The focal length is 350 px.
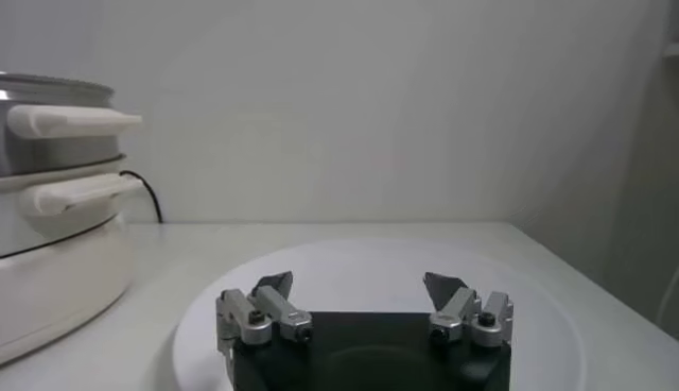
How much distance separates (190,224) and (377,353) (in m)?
0.580

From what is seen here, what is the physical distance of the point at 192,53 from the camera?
0.578 m

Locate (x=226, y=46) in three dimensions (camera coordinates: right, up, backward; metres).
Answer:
(-0.194, 0.249, -0.572)

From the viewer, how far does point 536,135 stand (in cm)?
59.0

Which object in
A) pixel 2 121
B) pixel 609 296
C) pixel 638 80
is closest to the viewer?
pixel 2 121

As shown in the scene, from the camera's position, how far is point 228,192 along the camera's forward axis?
63.1 cm

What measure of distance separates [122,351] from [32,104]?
210 mm

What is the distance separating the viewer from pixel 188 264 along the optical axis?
46.5cm

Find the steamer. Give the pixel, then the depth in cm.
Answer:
(53,214), 27.0 cm

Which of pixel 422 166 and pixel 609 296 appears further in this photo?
pixel 422 166

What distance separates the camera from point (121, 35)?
57.7cm

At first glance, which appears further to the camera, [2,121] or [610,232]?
[610,232]

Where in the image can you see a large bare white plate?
[371,260]

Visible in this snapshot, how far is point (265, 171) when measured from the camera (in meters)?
0.619

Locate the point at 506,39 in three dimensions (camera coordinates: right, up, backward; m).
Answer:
(0.262, 0.251, -0.553)

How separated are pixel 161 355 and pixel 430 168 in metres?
0.479

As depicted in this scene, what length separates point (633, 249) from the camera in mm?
640

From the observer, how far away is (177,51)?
578mm

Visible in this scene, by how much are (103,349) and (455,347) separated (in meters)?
0.301
